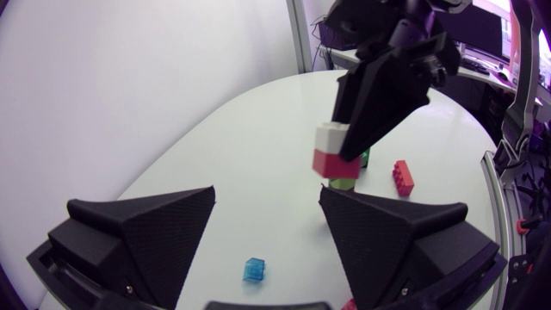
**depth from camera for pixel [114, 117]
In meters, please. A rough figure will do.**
It's 0.41m away.

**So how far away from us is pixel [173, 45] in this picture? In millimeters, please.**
532mm.

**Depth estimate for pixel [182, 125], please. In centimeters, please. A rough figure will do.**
Pixel [182, 125] sits about 63cm away.

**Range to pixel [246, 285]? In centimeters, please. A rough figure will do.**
Somewhere near 22cm.

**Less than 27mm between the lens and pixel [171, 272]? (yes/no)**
no

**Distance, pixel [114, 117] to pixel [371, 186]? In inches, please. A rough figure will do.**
Looks like 25in.

